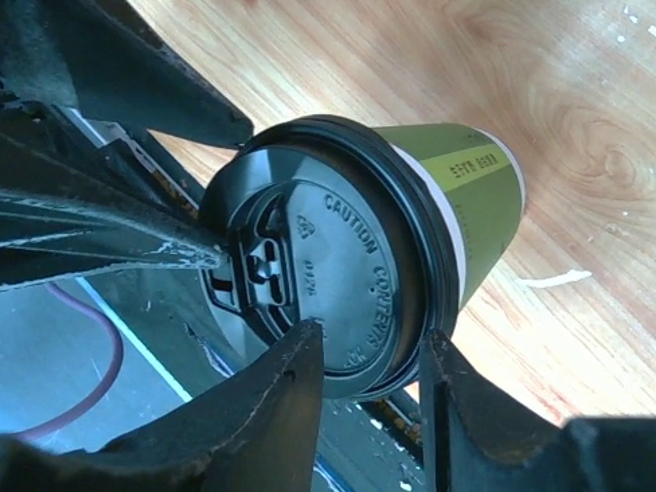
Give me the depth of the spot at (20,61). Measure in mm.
The camera sees the spot at (20,61) at a depth of 184 mm.

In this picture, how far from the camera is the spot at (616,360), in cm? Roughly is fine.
The distance from the camera to the spot at (616,360) is 24 cm.

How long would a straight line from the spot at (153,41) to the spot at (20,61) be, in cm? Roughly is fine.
The vector from the spot at (153,41) to the spot at (20,61) has a length of 4 cm.

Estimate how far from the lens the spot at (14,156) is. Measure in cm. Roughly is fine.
The estimated depth of the spot at (14,156) from the camera is 14 cm.

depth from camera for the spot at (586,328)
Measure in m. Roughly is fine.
Seen from the camera, the spot at (586,328) lies at a depth of 0.25 m.

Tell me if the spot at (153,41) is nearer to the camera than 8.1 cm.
No

